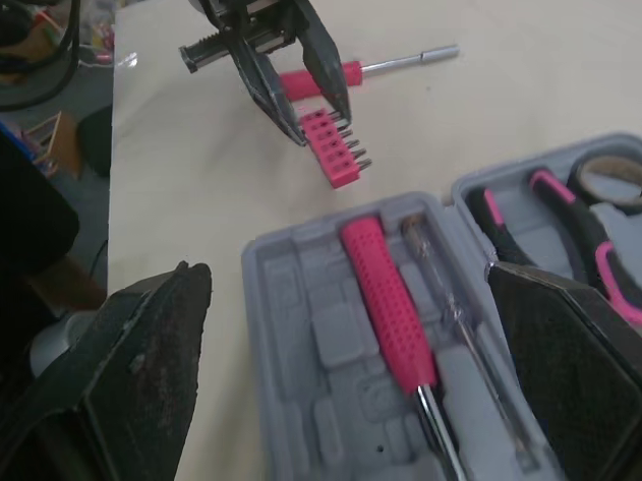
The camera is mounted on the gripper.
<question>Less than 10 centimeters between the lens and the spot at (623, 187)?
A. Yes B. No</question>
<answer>B. No</answer>
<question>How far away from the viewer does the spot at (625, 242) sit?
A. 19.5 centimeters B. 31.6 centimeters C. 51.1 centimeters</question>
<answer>A. 19.5 centimeters</answer>
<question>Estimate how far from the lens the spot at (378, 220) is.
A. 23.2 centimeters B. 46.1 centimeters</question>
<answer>A. 23.2 centimeters</answer>
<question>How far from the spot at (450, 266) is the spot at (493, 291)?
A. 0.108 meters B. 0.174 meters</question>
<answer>A. 0.108 meters</answer>
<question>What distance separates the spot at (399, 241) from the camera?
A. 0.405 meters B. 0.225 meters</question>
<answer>B. 0.225 meters</answer>
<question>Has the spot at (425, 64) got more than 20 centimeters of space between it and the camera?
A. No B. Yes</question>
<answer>B. Yes</answer>
